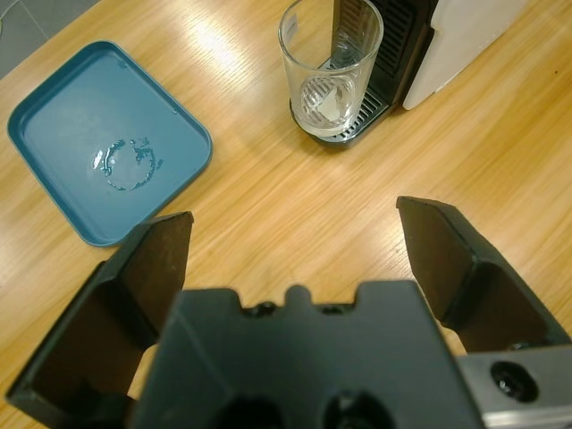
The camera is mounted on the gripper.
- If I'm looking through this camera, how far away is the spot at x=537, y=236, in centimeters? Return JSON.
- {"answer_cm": 24.7}
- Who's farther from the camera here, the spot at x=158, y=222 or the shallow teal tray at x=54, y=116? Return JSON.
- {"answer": "shallow teal tray at x=54, y=116"}
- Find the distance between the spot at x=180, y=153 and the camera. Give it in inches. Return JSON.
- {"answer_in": 11.5}
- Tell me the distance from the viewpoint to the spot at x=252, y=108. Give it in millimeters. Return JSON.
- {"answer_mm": 300}
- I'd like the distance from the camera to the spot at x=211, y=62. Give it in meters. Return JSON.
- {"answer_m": 0.318}
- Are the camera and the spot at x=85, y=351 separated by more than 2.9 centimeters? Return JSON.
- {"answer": true}
